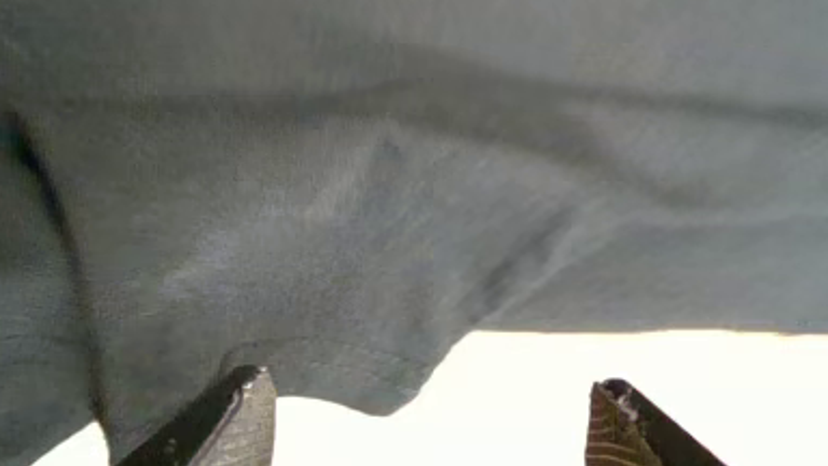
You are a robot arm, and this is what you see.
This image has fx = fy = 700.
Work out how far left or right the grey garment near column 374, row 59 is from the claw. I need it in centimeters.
Left by 1.5 cm
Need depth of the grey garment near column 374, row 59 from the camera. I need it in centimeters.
17.5 cm
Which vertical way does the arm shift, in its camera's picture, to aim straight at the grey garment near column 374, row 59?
Up
